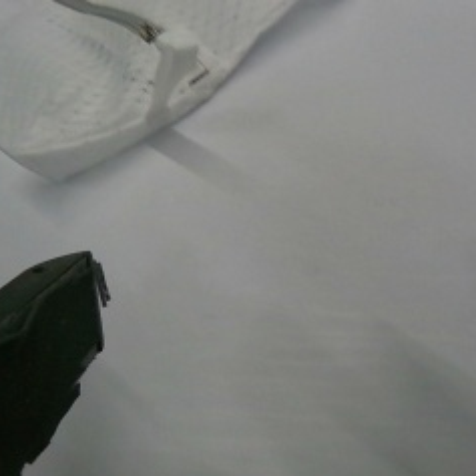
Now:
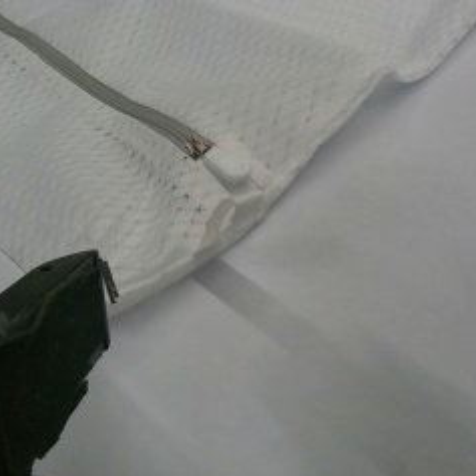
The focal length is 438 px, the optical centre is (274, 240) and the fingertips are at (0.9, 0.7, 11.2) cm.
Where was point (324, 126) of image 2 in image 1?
[266, 15]
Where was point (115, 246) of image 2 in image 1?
[76, 111]
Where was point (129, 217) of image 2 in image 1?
[89, 90]
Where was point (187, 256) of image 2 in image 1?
[140, 117]
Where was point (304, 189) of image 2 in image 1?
[249, 74]
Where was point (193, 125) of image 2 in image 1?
[147, 15]
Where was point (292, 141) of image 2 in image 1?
[237, 29]
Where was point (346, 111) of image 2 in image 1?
[285, 3]
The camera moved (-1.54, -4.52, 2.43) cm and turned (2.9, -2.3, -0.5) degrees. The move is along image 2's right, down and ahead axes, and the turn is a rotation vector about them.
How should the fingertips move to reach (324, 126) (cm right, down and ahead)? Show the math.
Same point in image 1: (266, 15)
Lens distortion: small
Corrected for the turn = (266, 15) rotated by (-2.9, 2.3, 0.5) degrees = (285, 42)
Disparity in y = 42 - 126 = -84 px
Pixels from centre = 42 - 240 = -198 px
Depth = (focal length × move down - pixels from centre × move ahead) / disparity = (438 × (-4.52) - (-198) × 2.43) / (-84) = (-1979.76 - (-481.14)) / (-84) = -1498.62 / (-84) = 17.8 cm
Right of the camera = (x - centre x) × depth / focal length = (324 - 274) × 17.8 / 438 = 2.0 cm
Down from the camera = (y - centre y) × depth / focal length = (126 - 240) × 17.8 / 438 = -4.6 cm
Offset = (right, down, depth) - fingertips = (2.0, -4.6, 17.8) - (0.9, 0.7, 11.2) = (1.1, -5.3, 6.6) cm
Between the fingers? no
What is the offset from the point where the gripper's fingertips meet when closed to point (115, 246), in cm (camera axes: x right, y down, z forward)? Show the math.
Same point in image 1: (76, 111)
Lens distortion: small
Corrected for the turn = (76, 111) rotated by (-2.9, 2.3, 0.5) degrees = (100, 135)
Disparity in y = 135 - 246 = -111 px
Pixels from centre = 135 - 240 = -105 px
Depth = (focal length × move down - pixels from centre × move ahead) / disparity = (438 × (-4.52) - (-105) × 2.43) / (-111) = (-1979.76 - (-255.15)) / (-111) = -1724.61 / (-111) = 15.5 cm
Right of the camera = (x - centre x) × depth / focal length = (115 - 274) × 15.5 / 438 = -5.6 cm
Down from the camera = (y - centre y) × depth / focal length = (246 - 240) × 15.5 / 438 = 0.2 cm
Offset = (right, down, depth) - fingertips = (-5.6, 0.2, 15.5) - (0.9, 0.7, 11.2) = (-6.5, -0.5, 4.3) cm
Between the fingers? no
